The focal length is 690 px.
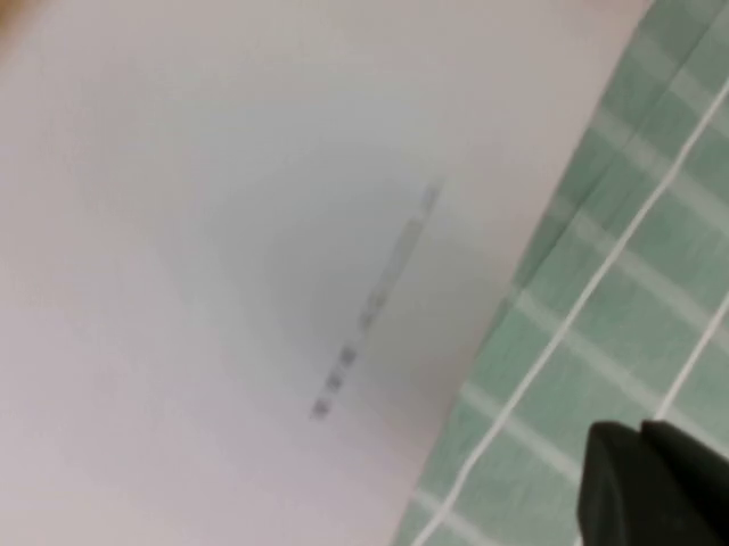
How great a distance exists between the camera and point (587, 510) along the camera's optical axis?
11.3cm

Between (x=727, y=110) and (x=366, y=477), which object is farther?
(x=727, y=110)

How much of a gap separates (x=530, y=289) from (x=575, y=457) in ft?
0.207

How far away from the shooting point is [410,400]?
23.8 centimetres

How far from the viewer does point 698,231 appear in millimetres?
277

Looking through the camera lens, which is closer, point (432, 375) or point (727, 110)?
point (432, 375)

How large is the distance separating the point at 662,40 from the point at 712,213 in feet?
0.247

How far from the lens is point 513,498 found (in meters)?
0.244

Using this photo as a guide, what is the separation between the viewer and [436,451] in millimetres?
239

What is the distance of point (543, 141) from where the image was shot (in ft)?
0.853

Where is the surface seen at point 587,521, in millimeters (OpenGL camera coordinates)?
(38, -39, -112)

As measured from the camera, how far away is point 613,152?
0.274 m

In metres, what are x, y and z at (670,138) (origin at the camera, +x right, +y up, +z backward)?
(0.128, 0.058, -0.281)

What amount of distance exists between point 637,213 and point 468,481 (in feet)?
0.408

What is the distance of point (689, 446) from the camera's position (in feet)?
0.336

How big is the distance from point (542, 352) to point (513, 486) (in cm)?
4.9

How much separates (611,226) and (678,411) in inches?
2.94

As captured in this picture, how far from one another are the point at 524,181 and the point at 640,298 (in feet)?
0.214

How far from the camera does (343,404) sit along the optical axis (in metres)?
0.230

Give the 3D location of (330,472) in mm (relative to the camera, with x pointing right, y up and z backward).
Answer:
(-8, -63, -225)
